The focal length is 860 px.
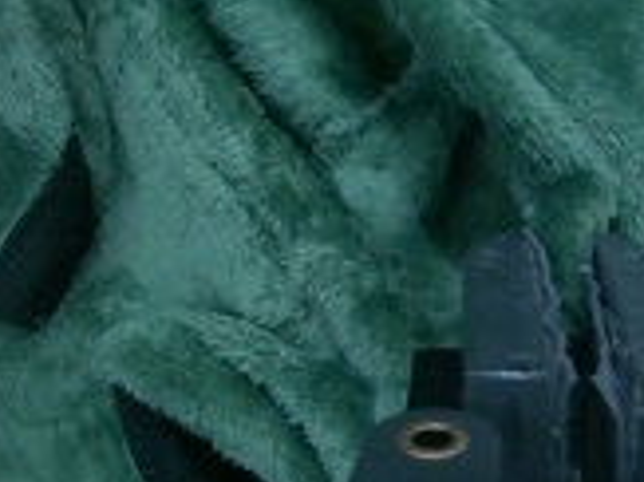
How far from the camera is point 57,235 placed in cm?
16.5

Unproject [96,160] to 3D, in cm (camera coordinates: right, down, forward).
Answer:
(-3.8, -1.4, 15.8)

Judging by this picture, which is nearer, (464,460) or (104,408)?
(464,460)

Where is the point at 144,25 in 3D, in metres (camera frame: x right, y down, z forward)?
(-0.027, -0.033, 0.141)

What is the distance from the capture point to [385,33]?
0.415ft

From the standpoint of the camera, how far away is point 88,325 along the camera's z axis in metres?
0.159

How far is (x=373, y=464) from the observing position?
0.068 meters

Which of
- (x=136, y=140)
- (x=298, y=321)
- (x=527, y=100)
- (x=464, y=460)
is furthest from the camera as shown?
(x=136, y=140)

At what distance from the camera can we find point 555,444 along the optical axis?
0.075 meters

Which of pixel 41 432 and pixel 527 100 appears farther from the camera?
pixel 41 432

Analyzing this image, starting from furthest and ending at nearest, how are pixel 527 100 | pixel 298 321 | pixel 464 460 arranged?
pixel 298 321, pixel 527 100, pixel 464 460

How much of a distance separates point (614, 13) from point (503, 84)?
0.017 meters

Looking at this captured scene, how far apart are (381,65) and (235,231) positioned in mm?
34

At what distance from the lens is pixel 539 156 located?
9.0 cm

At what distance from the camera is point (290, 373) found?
0.377 feet

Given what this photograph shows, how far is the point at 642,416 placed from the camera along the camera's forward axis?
0.234 ft

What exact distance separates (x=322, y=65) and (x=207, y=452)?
2.34 inches

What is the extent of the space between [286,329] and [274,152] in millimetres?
27

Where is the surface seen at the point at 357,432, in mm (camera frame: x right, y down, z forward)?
(5, 23, 106)

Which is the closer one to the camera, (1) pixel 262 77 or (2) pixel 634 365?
(2) pixel 634 365

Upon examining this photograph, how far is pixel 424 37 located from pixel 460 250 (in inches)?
1.22

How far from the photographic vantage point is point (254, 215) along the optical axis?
128mm
